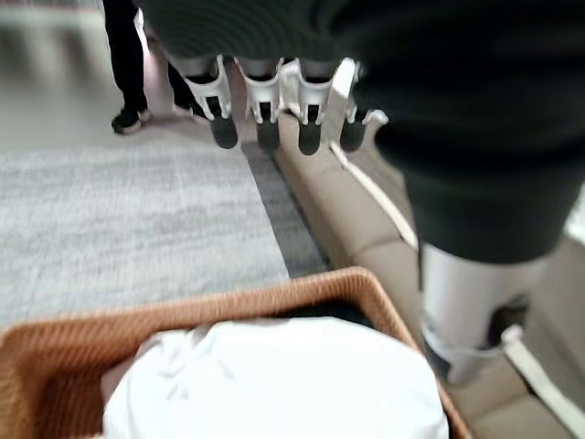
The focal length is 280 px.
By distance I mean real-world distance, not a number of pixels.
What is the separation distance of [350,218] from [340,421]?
315 mm

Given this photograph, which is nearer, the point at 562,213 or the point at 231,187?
the point at 562,213

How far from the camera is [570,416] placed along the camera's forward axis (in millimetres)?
255

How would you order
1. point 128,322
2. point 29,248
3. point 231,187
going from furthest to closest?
point 231,187 → point 29,248 → point 128,322

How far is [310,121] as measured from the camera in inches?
7.07

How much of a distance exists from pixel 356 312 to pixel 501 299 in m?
0.346

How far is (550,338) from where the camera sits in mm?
293

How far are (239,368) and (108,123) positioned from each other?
132.9 centimetres

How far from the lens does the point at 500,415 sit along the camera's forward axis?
10.56 inches

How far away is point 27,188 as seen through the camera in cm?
81.6

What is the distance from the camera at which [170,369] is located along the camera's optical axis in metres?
0.257

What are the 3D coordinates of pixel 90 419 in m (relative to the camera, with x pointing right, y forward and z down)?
(-0.238, 0.318, 0.207)

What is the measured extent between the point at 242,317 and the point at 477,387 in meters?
0.282

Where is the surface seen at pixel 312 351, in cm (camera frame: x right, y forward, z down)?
(1.1, 26.8, 10.9)

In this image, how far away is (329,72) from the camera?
145 mm

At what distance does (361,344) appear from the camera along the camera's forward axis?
27.6 centimetres

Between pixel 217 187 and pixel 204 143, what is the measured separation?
0.342m

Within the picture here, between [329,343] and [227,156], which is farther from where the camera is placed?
[227,156]

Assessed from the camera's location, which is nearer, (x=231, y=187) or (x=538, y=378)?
(x=538, y=378)

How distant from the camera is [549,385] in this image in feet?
0.902

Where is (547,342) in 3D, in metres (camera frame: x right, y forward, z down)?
(0.255, 0.295, 0.111)

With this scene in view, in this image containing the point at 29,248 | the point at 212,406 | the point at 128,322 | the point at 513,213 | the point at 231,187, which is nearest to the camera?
the point at 513,213

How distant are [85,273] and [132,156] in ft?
1.794
